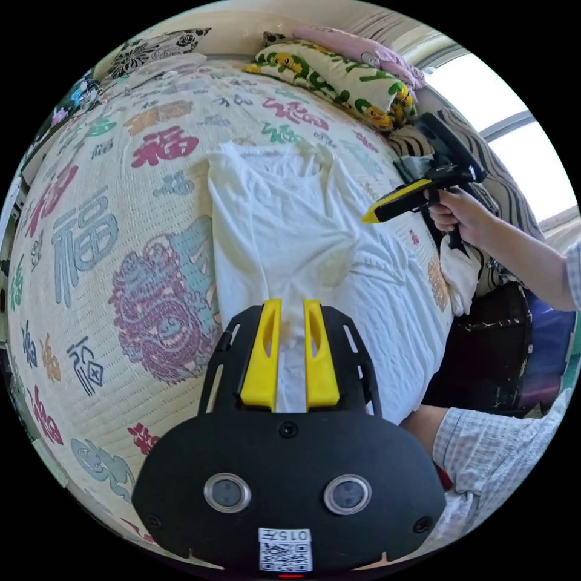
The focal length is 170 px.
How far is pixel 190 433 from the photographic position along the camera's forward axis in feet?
0.13

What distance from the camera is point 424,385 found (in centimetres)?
26.6

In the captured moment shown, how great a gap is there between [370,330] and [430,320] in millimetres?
210

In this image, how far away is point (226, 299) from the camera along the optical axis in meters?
0.15

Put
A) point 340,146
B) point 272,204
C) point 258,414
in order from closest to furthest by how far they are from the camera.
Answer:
point 258,414
point 272,204
point 340,146

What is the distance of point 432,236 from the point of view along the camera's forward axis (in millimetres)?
420

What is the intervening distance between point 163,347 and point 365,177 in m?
0.45

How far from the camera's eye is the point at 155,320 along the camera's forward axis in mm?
125

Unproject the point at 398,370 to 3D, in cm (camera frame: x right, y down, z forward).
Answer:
(17.5, 12.0, 23.3)

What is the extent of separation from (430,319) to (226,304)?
390 mm

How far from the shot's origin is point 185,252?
14.6 centimetres

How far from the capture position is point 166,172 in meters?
0.15

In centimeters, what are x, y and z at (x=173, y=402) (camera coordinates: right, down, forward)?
(-11.1, 9.9, 11.8)

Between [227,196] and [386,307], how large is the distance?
266 mm

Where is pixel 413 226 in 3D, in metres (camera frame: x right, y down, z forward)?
(0.309, -0.181, 0.348)

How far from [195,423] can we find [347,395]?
0.194 ft

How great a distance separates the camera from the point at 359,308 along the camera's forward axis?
21.5 cm

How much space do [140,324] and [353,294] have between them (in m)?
0.24

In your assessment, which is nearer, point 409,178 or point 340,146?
point 340,146

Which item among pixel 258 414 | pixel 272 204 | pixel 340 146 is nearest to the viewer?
pixel 258 414

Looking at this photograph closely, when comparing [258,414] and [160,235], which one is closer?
[258,414]

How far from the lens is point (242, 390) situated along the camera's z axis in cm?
6.3

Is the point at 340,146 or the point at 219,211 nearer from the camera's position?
the point at 219,211
